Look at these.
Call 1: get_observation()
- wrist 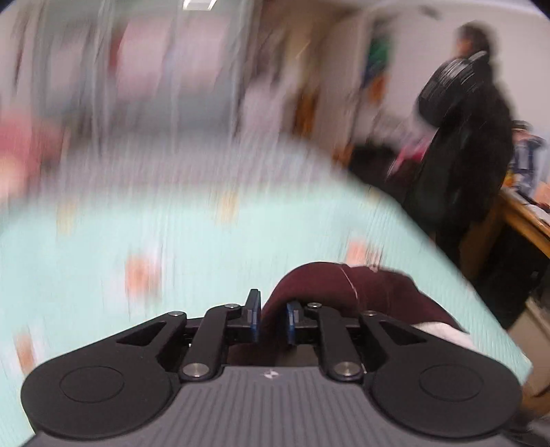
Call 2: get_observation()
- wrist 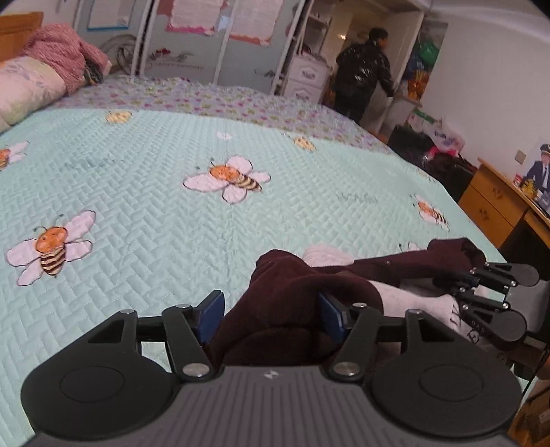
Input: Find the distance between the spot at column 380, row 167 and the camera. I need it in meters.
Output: 0.80
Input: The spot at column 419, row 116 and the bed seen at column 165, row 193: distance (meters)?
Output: 2.31
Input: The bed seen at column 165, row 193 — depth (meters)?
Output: 0.38
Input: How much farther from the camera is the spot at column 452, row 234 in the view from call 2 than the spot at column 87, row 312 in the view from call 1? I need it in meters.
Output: 0.18
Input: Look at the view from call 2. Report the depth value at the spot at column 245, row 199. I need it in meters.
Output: 0.43
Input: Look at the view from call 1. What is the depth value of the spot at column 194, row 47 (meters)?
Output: 1.67
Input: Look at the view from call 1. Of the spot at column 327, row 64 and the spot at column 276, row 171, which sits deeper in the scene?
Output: spot at column 327, row 64
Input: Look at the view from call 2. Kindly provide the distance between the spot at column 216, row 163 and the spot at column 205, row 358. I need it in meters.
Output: 0.48
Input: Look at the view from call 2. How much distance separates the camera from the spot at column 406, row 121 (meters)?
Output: 2.00
